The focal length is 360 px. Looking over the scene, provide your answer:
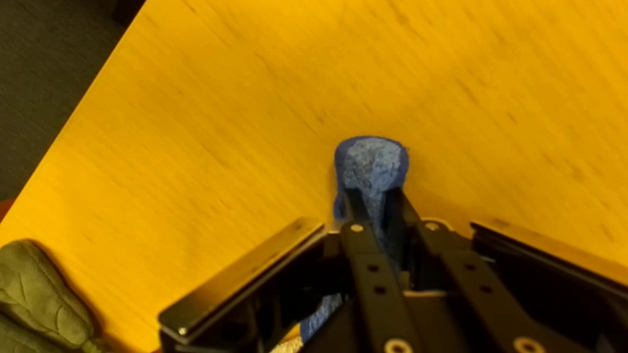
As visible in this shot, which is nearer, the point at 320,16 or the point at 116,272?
the point at 320,16

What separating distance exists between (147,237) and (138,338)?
0.084 metres

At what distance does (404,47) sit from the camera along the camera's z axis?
167 mm

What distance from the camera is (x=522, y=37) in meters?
0.161

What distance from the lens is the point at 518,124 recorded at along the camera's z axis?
175 mm

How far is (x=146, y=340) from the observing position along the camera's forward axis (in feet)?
0.819

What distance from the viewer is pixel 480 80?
16.9 cm

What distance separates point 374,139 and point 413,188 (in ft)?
0.135

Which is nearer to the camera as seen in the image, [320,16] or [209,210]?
[320,16]

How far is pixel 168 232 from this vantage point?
216 mm

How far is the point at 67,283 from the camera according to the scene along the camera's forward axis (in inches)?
9.32

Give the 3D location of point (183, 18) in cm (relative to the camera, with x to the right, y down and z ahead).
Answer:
(-6.3, -7.6, 17.3)

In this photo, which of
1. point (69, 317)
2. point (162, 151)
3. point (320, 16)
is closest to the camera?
point (320, 16)

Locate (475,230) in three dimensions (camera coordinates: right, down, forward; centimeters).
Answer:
(5.7, 1.9, 12.8)

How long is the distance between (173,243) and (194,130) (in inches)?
2.92

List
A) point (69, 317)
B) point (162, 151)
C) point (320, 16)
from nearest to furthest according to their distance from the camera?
point (320, 16)
point (162, 151)
point (69, 317)

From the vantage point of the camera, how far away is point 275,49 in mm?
173

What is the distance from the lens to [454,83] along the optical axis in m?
0.170

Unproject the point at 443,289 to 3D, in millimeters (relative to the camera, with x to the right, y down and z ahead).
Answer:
(37, 32, 104)

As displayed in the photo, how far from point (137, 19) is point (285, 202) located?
0.118m

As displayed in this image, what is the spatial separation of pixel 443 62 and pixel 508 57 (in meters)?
0.028

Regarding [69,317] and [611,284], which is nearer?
[611,284]
